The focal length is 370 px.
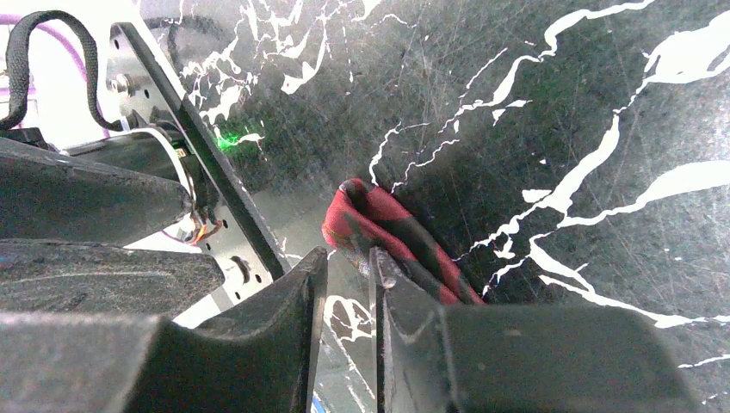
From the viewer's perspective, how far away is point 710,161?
8.3 centimetres

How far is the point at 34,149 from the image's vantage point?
0.112m

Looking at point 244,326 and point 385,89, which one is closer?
point 244,326

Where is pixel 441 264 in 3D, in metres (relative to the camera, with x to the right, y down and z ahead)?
(0.028, 0.020, 0.137)

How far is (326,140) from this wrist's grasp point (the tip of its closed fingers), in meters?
0.049

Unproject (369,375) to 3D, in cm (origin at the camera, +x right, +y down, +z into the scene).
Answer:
(0.2, 8.8, 19.9)

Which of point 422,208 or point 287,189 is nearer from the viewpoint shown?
point 422,208

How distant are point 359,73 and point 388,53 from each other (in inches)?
0.58

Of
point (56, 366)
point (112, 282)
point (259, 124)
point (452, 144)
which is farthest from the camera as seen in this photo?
point (259, 124)

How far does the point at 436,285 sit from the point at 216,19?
15.9 centimetres

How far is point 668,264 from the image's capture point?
95mm

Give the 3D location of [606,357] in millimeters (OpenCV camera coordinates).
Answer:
(20, 13, 31)

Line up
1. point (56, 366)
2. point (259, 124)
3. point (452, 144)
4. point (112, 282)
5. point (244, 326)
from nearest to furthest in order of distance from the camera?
1. point (56, 366)
2. point (244, 326)
3. point (112, 282)
4. point (452, 144)
5. point (259, 124)

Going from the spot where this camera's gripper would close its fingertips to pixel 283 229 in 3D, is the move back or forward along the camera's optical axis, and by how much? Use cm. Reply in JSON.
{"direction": "forward", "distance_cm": 5.3}

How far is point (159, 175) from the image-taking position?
212 mm

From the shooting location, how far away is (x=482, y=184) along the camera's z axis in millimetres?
121

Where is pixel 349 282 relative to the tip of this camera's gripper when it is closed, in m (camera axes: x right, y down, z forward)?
(0.000, 0.017, 0.032)

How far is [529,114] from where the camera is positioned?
10.4 centimetres

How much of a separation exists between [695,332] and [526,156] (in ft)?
0.207

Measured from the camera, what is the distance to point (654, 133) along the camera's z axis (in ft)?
0.289

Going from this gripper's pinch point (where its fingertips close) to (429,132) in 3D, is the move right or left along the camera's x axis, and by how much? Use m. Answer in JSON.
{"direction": "right", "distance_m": 0.029}

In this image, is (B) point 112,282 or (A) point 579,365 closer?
(A) point 579,365

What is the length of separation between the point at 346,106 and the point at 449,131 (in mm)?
45

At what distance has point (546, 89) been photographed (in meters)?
0.099

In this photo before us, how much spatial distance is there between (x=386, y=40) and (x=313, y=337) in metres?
0.105

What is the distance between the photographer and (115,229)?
0.128 meters

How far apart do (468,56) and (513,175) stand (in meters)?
0.038
